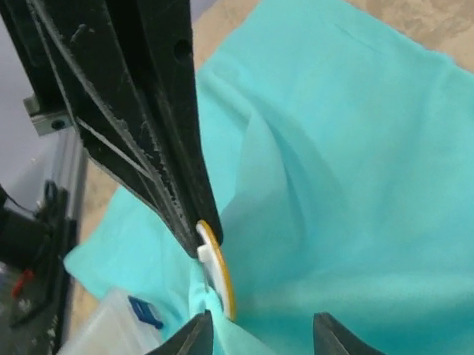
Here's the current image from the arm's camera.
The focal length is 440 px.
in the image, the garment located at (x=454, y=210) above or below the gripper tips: above
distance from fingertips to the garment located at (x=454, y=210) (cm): 15
